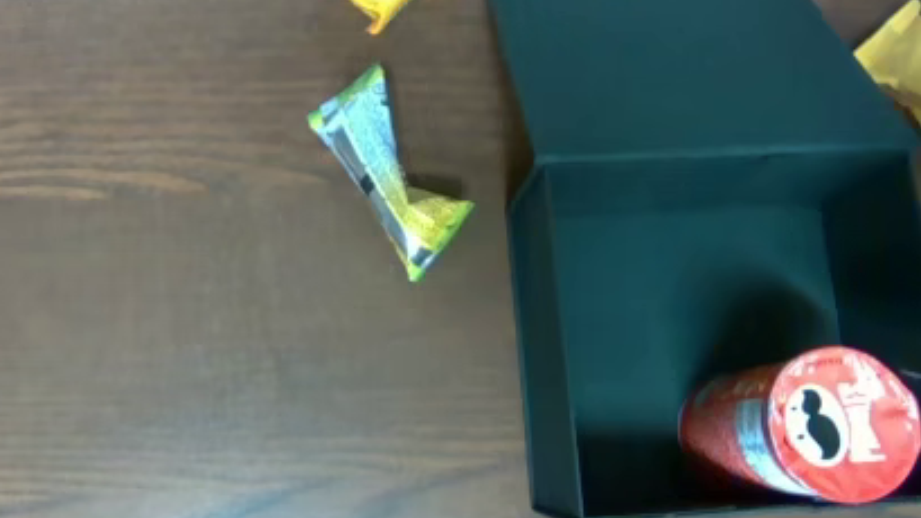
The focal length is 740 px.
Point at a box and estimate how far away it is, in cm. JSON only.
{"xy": [721, 246], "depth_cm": 44.8}
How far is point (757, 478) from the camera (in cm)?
34.9
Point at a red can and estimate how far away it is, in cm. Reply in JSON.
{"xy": [807, 426], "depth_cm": 31.6}
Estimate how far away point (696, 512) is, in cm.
35.3
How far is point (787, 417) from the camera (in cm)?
31.8
